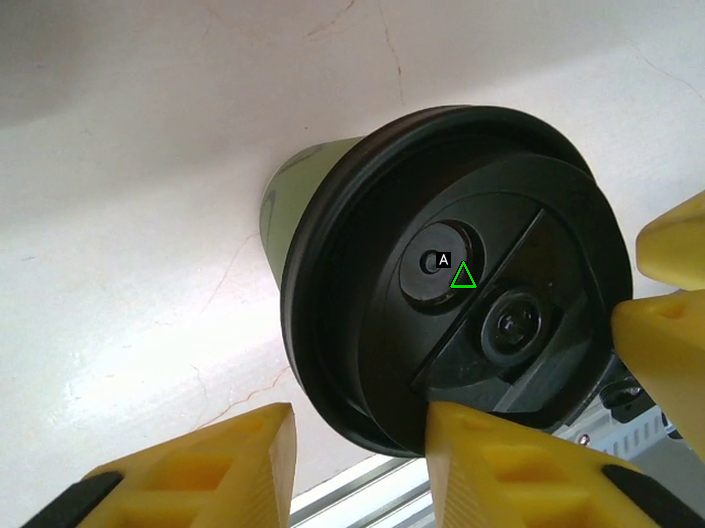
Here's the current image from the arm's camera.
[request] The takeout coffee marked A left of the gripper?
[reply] no
